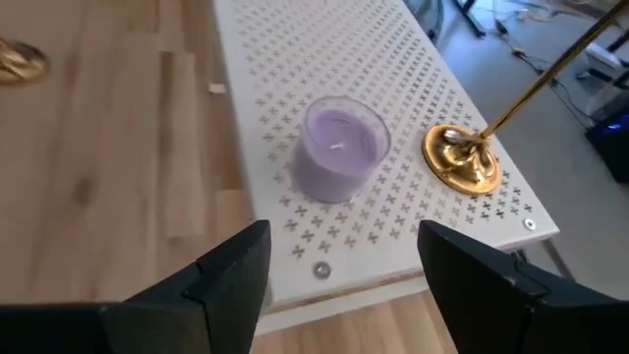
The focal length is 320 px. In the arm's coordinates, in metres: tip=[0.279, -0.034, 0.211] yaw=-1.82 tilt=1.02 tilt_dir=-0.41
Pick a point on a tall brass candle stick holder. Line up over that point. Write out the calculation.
Tall brass candle stick holder: pixel (25, 65)
Where the gripper would land: (307, 292)
Error right in the picture ≈ -0.305 m
Error up in the picture ≈ 0.263 m
Picture right, in the arm's axes = (cos(yaw), sin(yaw)) = (cos(-1.82), sin(-1.82)) = (-0.247, -0.969)
Picture up, in the arm's axes = (-sin(yaw), cos(yaw)) = (0.969, -0.247)
Move = error right · picture right + error up · picture up = -0.305 · (-0.247, -0.969) + 0.263 · (0.969, -0.247) = (0.330, 0.231) m
New position = tip + move = (0.279, -0.034) + (0.330, 0.231) = (0.609, 0.197) m
Distance to move = √(0.330² + 0.231²) = 0.403 m
Lined up before the move (within 0.02 m)? 0.403 ≥ 0.02, so no
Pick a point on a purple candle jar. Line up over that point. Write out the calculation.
Purple candle jar: pixel (344, 144)
Where the gripper would land: (307, 292)
Error right in the picture ≈ 0.013 m
Error up in the picture ≈ 0.075 m
Picture right, in the arm's axes = (cos(yaw), sin(yaw)) = (cos(-1.82), sin(-1.82)) = (-0.247, -0.969)
Picture up, in the arm's axes = (-sin(yaw), cos(yaw)) = (0.969, -0.247)
Move = error right · picture right + error up · picture up = 0.013 · (-0.247, -0.969) + 0.075 · (0.969, -0.247) = (0.069, -0.031) m
New position = tip + move = (0.279, -0.034) + (0.069, -0.031) = (0.348, -0.065) m
Distance to move = √(0.069² + (-0.031)²) = 0.076 m
Lined up before the move (within 0.02 m)? 0.076 ≥ 0.02, so no
